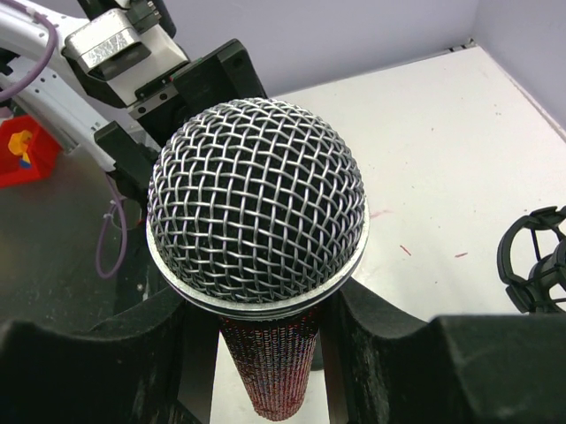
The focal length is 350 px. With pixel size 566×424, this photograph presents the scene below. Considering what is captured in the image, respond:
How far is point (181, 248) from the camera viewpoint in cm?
7.7

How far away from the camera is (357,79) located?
2.694 ft

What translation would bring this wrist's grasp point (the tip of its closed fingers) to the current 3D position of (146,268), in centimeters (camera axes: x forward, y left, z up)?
(48.8, 25.0, -8.2)

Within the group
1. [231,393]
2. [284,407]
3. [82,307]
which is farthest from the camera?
[82,307]

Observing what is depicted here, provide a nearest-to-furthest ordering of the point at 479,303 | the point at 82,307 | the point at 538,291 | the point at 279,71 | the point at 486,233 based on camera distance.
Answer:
the point at 538,291 → the point at 479,303 → the point at 486,233 → the point at 82,307 → the point at 279,71

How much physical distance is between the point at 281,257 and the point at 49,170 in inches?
37.44

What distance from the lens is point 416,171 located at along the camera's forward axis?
646 mm

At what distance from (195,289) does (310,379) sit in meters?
0.038

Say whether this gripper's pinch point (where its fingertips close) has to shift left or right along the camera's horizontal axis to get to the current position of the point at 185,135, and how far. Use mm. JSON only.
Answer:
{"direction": "left", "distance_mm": 18}

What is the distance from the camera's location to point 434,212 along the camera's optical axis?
594mm

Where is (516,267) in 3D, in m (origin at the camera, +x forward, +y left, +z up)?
(0.518, -0.348, -0.080)

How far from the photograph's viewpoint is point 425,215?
594 millimetres

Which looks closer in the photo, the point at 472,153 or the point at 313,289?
the point at 313,289

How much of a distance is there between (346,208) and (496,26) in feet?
2.973

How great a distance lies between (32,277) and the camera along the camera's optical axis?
67.3cm

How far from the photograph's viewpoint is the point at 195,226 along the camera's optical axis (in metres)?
0.075

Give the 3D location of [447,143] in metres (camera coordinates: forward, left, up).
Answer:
(0.669, -0.313, 0.136)

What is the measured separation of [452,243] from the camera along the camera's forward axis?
55.8 cm

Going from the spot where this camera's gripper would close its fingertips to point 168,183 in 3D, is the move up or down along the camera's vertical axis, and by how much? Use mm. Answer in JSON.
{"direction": "up", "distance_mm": 27}

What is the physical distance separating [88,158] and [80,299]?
0.377m

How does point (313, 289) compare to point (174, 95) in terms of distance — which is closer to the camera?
point (313, 289)

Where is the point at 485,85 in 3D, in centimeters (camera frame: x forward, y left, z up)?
(73.5, -42.9, 27.6)

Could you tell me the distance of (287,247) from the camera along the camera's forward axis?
7.5 cm

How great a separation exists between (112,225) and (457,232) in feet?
2.139

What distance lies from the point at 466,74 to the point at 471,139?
196 millimetres

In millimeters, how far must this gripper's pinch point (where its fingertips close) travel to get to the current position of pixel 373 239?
465

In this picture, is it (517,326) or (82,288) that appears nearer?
(517,326)
